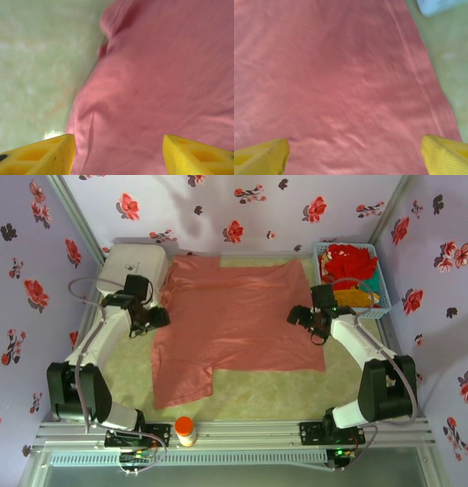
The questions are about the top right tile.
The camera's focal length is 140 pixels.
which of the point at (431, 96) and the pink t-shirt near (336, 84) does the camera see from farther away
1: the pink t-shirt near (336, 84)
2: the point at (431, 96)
1
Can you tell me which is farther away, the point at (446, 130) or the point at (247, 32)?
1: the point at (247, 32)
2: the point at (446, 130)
1
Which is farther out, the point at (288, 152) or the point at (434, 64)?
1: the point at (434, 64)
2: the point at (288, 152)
1
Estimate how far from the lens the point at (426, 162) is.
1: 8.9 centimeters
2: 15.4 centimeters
1
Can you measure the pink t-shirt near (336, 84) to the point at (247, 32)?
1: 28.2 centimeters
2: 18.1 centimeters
2
